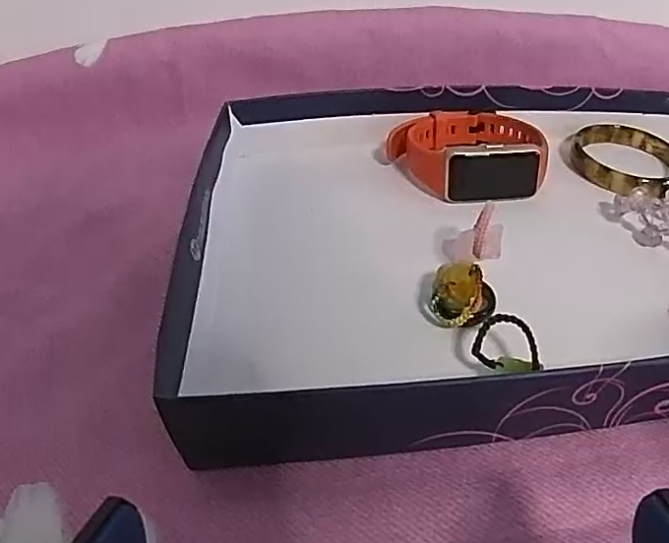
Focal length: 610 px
- How far off is the tray at column 579, row 405 from the point at column 58, row 154 (centimetres)? Roughly is fine.
- Approximately 32 centimetres.
- Guess how far the point at column 365, row 403 is from the lens. In centimetres, please. Roughly is fine.
- 15 centimetres from the camera.
- Work out which of the point at column 586, row 467 and the point at column 409, row 17 is closer to the camera.
- I'd say the point at column 586, row 467.
- Quick one: depth of the tray at column 579, row 405 (centimetres)? Roughly is fine.
- The tray at column 579, row 405 sits about 15 centimetres away.
- If you measured straight from the point at column 586, row 467 to the point at column 307, row 292 with a ruler, what would you get (centimetres)? Roughly is fine.
- 11 centimetres or so.
